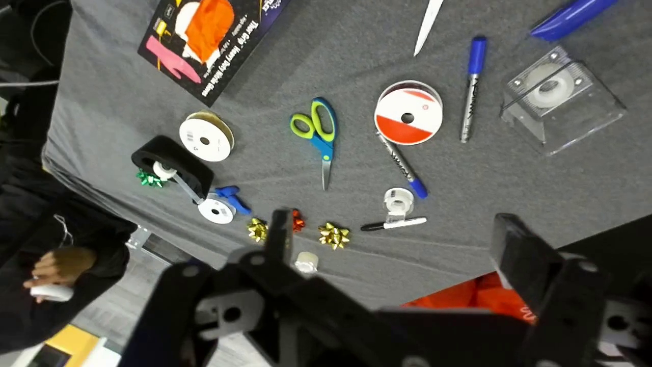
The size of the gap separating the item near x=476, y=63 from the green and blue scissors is 20.5 cm.
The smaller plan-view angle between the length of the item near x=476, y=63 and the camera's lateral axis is 81°.
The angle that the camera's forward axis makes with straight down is 46°.
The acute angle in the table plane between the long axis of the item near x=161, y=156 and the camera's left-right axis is 38°.
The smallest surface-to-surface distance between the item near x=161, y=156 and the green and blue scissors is 23.9 cm.
